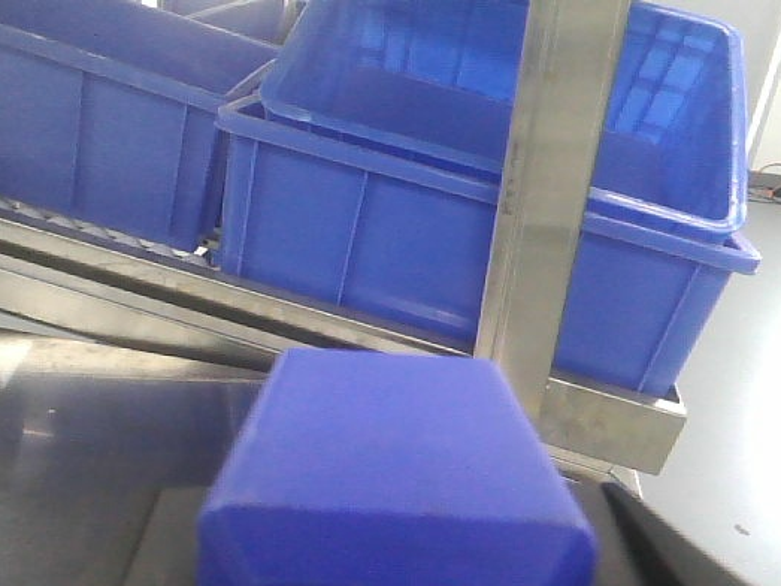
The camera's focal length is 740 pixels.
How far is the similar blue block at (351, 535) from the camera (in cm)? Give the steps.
Real size ≈ 4.0 cm
Edges: (199, 532), (593, 540)
Size in pixels = sqrt((593 - 199)^2 + (540 - 532)^2) = 394 px
Distance from the camera = focal length * real size / size in pixels = 740 * 4.0 / 394 = 7.5 cm
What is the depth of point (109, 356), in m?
0.65
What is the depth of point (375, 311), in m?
0.69
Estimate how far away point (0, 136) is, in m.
0.72
